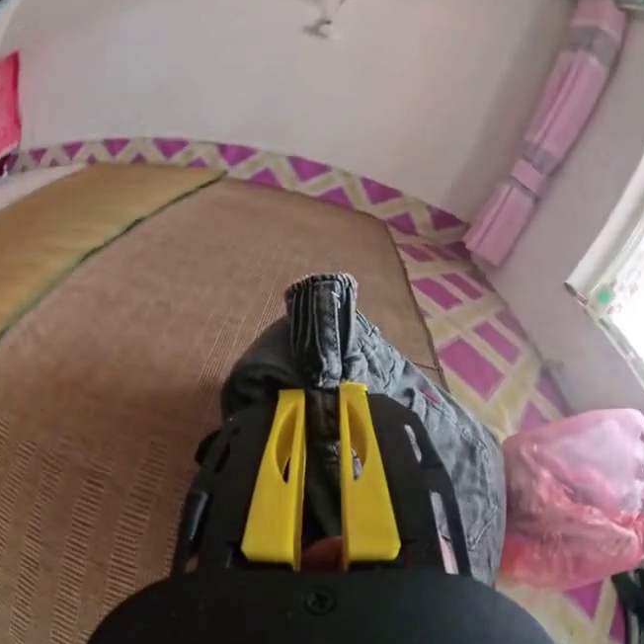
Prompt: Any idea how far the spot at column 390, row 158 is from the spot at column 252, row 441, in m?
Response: About 1.907 m

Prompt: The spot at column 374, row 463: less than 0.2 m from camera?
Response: Yes

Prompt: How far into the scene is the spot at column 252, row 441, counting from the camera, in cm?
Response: About 8.2 cm

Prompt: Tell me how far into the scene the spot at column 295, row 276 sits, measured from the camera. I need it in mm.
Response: About 822 mm

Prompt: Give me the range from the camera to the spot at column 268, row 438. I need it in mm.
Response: About 84 mm

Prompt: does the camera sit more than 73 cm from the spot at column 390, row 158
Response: Yes

